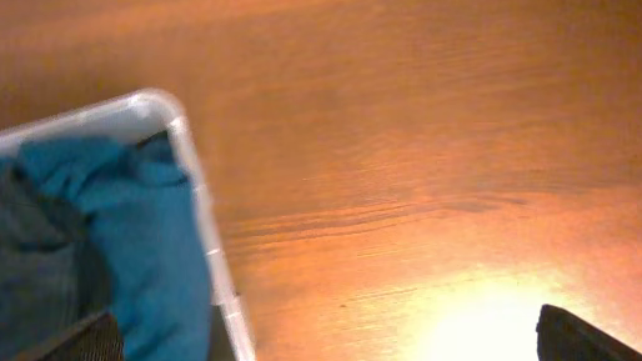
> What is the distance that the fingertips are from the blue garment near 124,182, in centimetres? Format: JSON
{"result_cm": 25.7}
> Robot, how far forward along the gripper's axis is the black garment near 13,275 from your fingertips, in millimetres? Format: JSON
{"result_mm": 174}
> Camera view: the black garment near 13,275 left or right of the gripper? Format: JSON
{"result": "left"}
